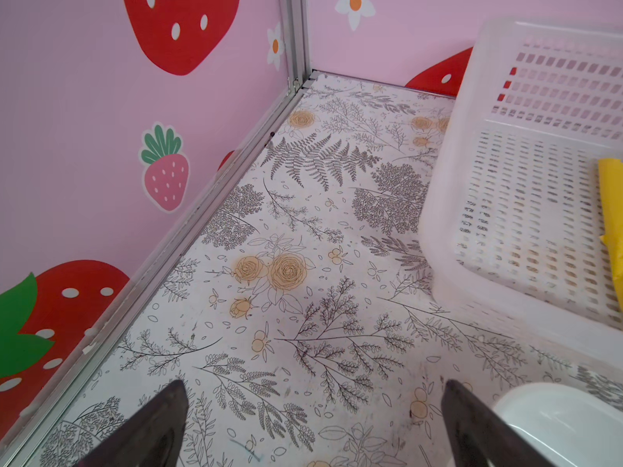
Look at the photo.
(1) hey which is further back, the surface at 584,67 or the empty white plastic tray near 580,420
Solution: The surface at 584,67
(2) If I'm looking through this camera, how far away is the surface at 321,337?
Solution: Approximately 0.225 meters
(3) How far is the surface at 376,403 from me, looking through this camera?
Solution: Approximately 0.195 meters
(4) Checking: how far is the surface at 527,395 from my camera right now?
Solution: Approximately 0.138 meters
(5) What depth would a depth sensor at the camera report for the surface at 128,440?
Solution: Approximately 0.066 meters
(6) How far away from the viewer does the surface at 375,313 sit?
Solution: Approximately 0.232 meters
